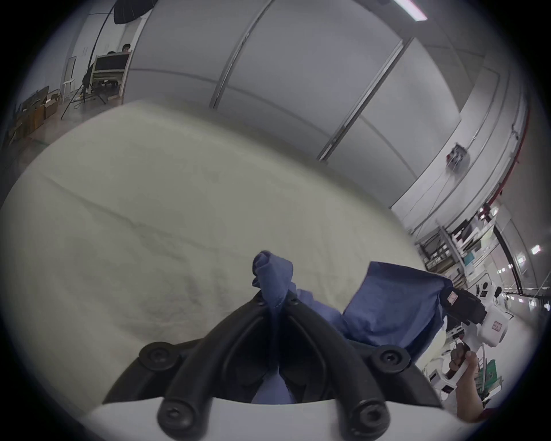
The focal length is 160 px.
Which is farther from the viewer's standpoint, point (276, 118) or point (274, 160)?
point (276, 118)

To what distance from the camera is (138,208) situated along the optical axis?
217 millimetres

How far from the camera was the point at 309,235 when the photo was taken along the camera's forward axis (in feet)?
1.318

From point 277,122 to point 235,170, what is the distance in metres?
0.951

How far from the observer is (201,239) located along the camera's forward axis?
0.829 ft

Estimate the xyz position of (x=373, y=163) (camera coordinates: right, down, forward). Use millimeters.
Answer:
(955, -563, 1347)

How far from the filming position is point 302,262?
333 millimetres

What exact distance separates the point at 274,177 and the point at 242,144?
197 mm

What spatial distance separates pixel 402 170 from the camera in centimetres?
138.1

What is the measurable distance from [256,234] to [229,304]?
0.148 m

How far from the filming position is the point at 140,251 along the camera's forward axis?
0.606ft

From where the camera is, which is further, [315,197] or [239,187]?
[315,197]

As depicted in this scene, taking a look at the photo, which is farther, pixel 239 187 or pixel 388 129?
pixel 388 129

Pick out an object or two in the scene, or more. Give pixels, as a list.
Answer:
- light stand (86, 75)
- small tuft (273, 270)

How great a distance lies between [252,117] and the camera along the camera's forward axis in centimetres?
108.7

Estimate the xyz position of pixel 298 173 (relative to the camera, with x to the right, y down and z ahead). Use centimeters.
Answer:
(9.0, -18.4, 61.5)

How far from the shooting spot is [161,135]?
36.2 cm

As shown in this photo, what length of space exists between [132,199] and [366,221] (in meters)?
0.818
